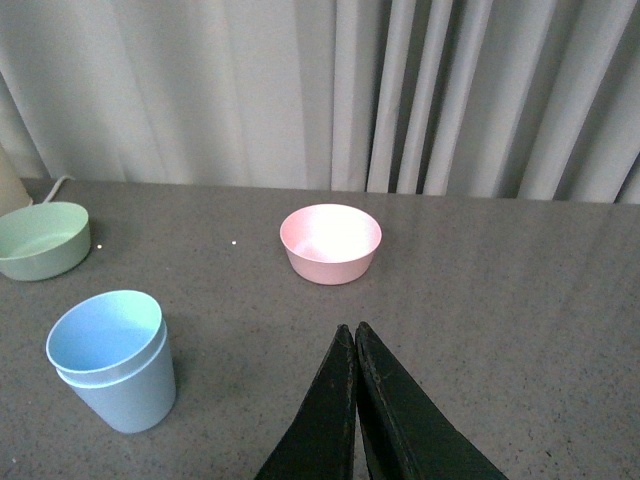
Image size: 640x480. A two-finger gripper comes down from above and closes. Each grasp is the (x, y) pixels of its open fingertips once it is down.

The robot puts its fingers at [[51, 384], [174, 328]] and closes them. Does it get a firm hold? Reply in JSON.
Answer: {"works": true}

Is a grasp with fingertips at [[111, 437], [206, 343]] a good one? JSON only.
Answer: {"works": false, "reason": "slips"}

